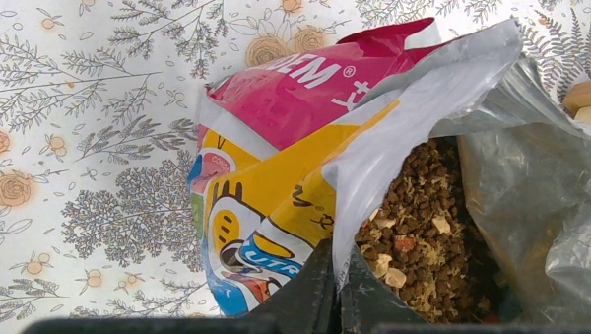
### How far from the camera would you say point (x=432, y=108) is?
Around 121 mm

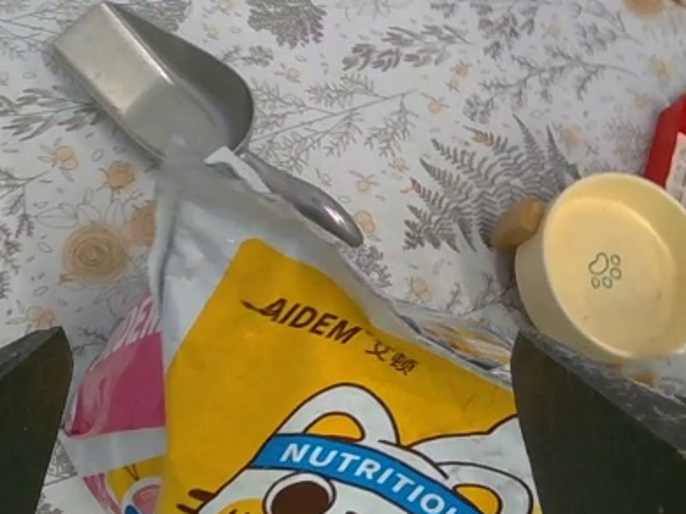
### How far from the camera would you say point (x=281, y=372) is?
Around 236 mm

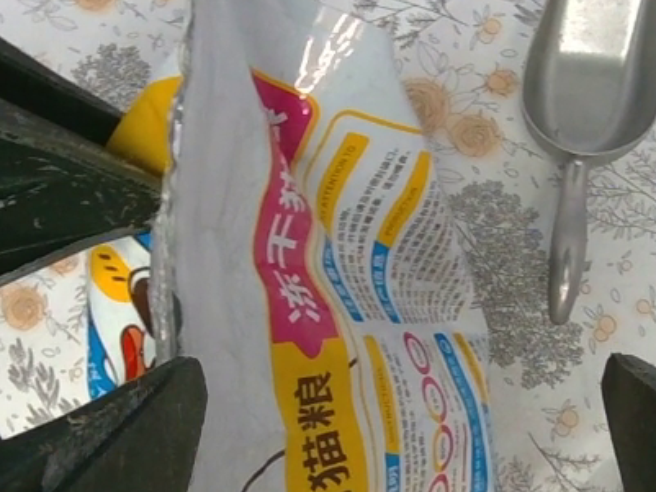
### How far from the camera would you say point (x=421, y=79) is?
Around 456 mm

